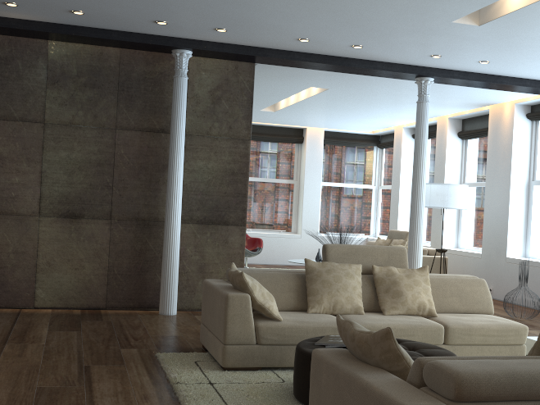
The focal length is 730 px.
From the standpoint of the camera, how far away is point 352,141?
16243 mm

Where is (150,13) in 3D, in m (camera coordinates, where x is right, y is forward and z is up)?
(-1.13, 6.89, 1.78)

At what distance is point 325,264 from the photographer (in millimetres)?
6108

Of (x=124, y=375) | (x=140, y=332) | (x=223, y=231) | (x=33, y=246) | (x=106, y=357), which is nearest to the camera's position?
(x=124, y=375)

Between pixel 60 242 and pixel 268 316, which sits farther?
pixel 60 242

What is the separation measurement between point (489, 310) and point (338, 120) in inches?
324

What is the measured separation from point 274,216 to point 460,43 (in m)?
9.02

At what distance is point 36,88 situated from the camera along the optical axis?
25.8 ft

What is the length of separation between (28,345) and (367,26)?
4.16 m

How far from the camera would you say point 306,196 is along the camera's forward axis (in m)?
15.8

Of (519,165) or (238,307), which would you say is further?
(519,165)

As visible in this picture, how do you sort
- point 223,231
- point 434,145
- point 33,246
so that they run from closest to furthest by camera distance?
point 33,246, point 223,231, point 434,145

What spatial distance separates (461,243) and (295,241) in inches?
160

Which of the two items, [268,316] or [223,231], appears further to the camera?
[223,231]

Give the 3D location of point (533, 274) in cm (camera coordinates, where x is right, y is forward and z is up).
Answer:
(375, 1027, -102)

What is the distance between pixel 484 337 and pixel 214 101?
13.6ft

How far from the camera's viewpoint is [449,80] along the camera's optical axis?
29.0 feet

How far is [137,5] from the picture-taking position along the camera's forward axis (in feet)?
21.7

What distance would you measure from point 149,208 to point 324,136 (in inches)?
334

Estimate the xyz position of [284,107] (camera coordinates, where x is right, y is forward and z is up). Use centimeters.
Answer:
(26, 1281, 167)

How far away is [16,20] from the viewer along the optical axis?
7.40 metres

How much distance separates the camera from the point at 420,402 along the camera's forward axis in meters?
2.49

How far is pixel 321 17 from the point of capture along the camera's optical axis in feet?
21.9
